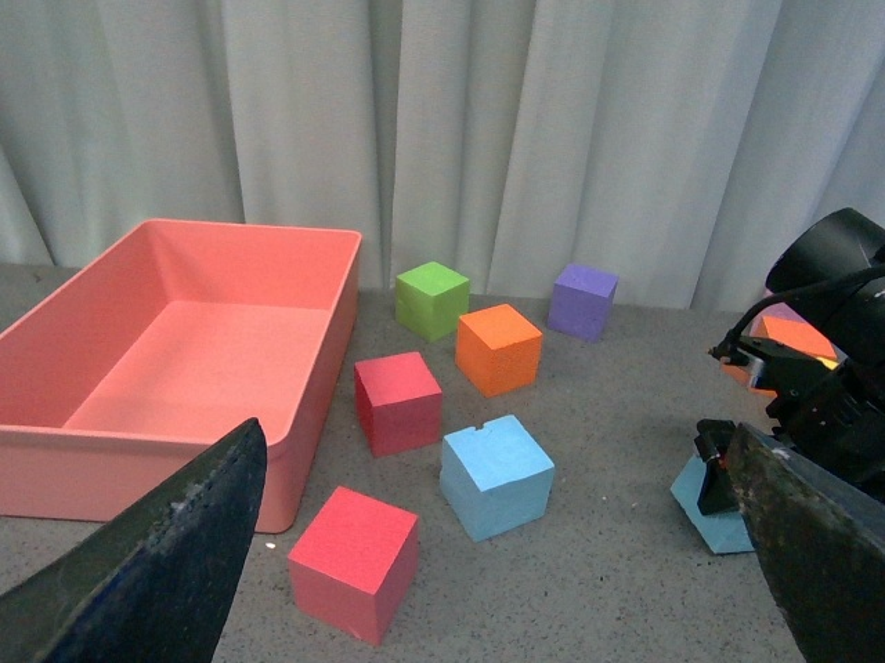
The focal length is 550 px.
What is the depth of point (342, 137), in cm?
60.7
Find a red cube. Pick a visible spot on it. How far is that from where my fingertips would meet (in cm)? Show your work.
Where the fingertips would meet: at (497, 439), depth ≈ 10.2 cm
Red cube: at (354, 555), depth ≈ 32.5 cm
Forward = object depth − fingertip depth = 32.5 − 10.2 = 22.3 cm
Right of the fingertips ≈ -6.2 cm
Down from the fingertips ≈ 10.9 cm
Total distance = √(forward² + right² + down²) = √(22.3² + (-6.2)² + 10.9²) = 25.6 cm
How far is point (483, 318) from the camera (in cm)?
55.3
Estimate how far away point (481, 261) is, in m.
0.70
